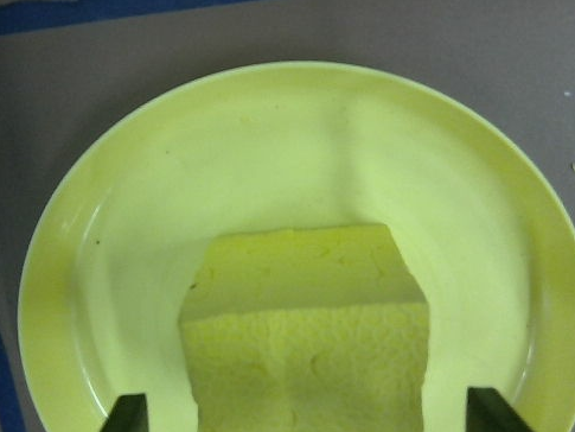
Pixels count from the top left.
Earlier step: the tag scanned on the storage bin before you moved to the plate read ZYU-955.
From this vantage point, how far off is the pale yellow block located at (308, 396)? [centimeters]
14.5 centimeters from the camera.

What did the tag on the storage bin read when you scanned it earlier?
It read ZYU-955.

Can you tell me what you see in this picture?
I see a textured yellow block resting on a round yellow plate, with a grey surface around it, strips of blue along the edges and dark gripper tips at the bottom.

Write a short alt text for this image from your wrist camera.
A yellow block with a textured surface sits on a round yellow plate on a grey surface.

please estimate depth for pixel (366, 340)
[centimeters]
It's roughly 14.1 centimeters from the lens.

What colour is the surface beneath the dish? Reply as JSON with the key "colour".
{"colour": "grey"}

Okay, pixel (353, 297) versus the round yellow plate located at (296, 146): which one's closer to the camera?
Should be pixel (353, 297).

